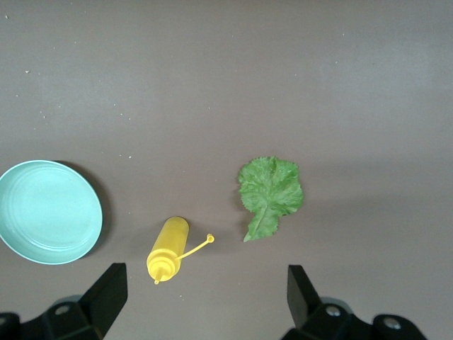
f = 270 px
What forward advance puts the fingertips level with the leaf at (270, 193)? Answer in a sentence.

The forward distance from the fingertips along the gripper's axis to the leaf at (270, 193) is 13.2 inches.

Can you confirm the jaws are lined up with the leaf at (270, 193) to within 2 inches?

No

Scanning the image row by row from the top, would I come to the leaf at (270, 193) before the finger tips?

Yes.

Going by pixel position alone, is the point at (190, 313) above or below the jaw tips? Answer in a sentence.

The point at (190, 313) appears below the jaw tips in the picture.

